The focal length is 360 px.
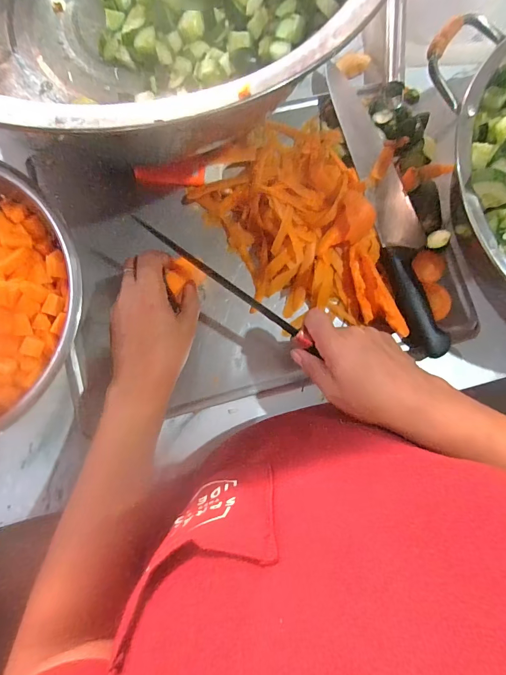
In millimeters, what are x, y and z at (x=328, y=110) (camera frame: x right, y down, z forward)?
(92, -277, 444)

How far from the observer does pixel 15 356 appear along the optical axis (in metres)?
0.328

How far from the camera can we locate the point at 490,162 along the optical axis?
0.336 m

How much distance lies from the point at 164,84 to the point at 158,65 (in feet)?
0.081

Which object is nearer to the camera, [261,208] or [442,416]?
[442,416]

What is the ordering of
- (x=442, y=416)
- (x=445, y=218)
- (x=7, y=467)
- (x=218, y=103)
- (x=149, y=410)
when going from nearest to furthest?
(x=218, y=103) < (x=442, y=416) < (x=149, y=410) < (x=7, y=467) < (x=445, y=218)

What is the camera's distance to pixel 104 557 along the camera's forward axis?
0.886 feet

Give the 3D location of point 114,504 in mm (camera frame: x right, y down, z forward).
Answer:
(-110, 133, 289)

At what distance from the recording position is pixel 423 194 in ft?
1.417

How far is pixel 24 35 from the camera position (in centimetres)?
44.0

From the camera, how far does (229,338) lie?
0.406 m

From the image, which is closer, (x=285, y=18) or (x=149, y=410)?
(x=149, y=410)

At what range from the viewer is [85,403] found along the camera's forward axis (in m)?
0.389

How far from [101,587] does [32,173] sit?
427mm

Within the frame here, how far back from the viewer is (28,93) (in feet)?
1.378

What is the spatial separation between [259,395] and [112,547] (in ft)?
0.646

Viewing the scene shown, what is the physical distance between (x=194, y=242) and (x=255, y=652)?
1.238 feet

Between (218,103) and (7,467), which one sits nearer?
(218,103)

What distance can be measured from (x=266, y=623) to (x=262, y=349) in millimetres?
271

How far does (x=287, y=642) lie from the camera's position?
15.0 centimetres

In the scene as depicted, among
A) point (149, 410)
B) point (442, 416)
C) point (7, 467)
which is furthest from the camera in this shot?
point (7, 467)

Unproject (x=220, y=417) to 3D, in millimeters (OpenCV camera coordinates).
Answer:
(-35, 86, 390)

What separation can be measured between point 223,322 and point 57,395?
7.62 inches
